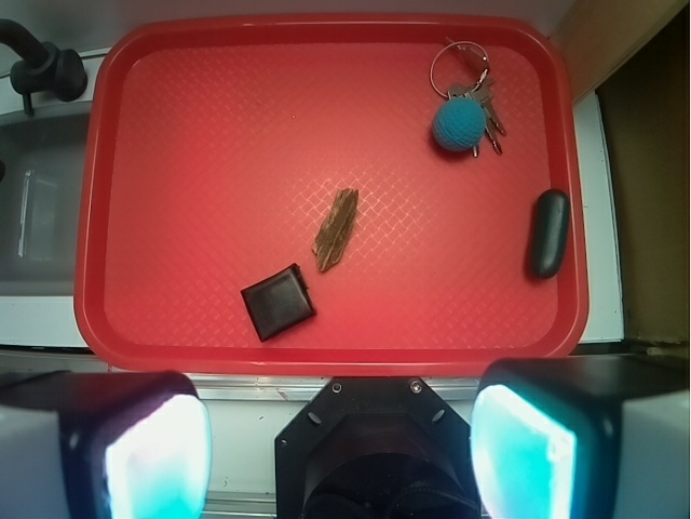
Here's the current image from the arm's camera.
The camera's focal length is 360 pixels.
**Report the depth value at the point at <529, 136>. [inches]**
Estimated at 12.0in.

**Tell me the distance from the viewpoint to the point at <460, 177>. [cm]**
30.3cm.

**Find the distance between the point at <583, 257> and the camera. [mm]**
279mm or so.

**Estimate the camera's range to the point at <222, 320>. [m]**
Close to 0.296m.

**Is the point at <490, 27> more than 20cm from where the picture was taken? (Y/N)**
Y

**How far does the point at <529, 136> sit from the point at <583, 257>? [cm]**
The distance is about 11.4cm.

